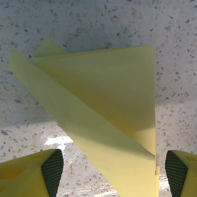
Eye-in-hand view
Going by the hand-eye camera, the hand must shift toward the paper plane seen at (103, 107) up.
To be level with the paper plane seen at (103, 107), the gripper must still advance 0.03 m.
